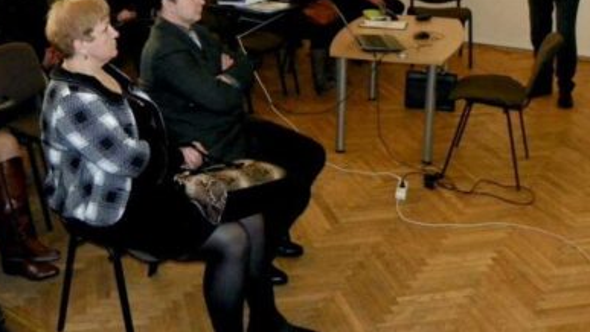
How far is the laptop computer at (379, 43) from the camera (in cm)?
435.9
